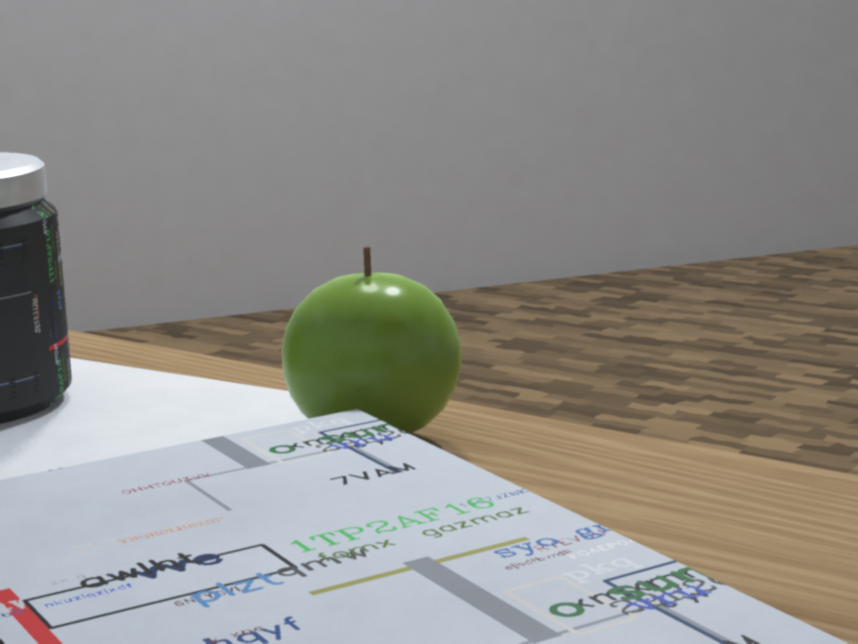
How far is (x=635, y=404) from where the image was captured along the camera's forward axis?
109.31 inches

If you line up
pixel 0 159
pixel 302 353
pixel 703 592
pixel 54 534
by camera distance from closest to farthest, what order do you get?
1. pixel 703 592
2. pixel 54 534
3. pixel 302 353
4. pixel 0 159

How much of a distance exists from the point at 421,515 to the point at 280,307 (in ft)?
10.207

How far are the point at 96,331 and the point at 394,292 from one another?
2915 millimetres

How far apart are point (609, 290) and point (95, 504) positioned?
319.1 cm

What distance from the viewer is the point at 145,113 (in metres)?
3.367

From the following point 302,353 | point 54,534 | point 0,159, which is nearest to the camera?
point 54,534

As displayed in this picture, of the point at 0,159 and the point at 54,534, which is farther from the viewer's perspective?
the point at 0,159

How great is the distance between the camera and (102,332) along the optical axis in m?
3.407

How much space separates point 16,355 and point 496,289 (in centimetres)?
306.1

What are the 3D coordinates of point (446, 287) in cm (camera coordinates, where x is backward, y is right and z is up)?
(-367.2, 3.8, 7.5)

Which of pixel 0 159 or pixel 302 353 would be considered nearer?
pixel 302 353

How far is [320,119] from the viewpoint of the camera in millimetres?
3494

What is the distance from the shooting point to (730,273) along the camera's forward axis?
3.752 metres

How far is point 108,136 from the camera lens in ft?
10.996

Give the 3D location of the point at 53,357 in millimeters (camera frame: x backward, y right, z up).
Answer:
(-645, -145, -14)

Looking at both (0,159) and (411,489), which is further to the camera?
(0,159)

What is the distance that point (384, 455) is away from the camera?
0.508 m

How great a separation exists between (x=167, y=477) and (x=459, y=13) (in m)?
3.138

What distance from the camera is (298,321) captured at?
0.582 meters

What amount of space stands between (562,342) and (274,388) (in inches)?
99.98

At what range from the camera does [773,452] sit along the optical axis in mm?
2510

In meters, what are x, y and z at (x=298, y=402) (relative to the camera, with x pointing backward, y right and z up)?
(-0.586, -0.046, -0.028)
